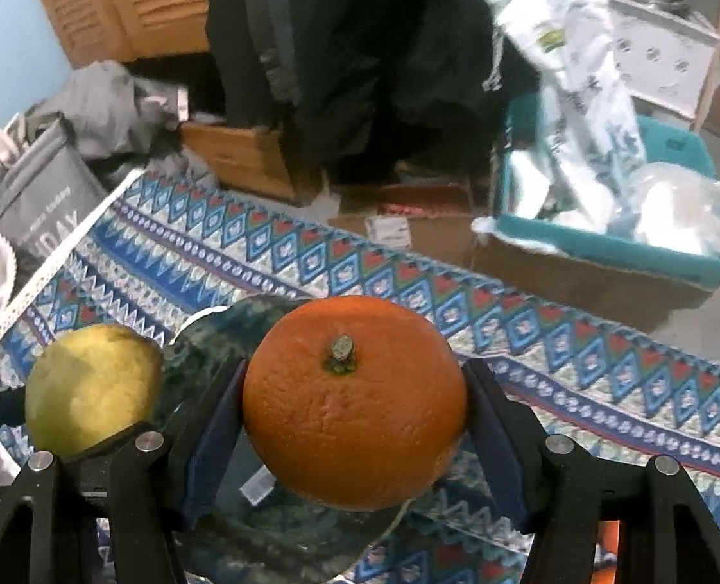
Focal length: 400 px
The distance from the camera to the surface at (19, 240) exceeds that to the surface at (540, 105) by 6.2 centimetres.
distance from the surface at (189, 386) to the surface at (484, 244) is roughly 37.3 centimetres
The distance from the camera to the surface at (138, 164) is 78.1 centimetres.
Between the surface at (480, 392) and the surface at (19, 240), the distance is 68.4 centimetres.
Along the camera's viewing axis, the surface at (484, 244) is 47.5 centimetres out.
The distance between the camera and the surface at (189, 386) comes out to 34.6 centimetres.
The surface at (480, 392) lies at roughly 9.5 centimetres from the camera.
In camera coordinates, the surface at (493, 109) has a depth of 48.5 centimetres.
